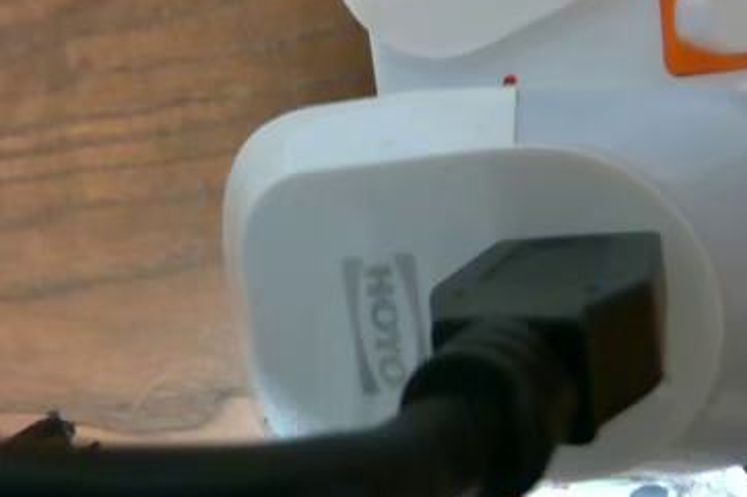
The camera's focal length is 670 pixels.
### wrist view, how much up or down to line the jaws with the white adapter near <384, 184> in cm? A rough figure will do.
up 4

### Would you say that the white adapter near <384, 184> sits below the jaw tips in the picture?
no

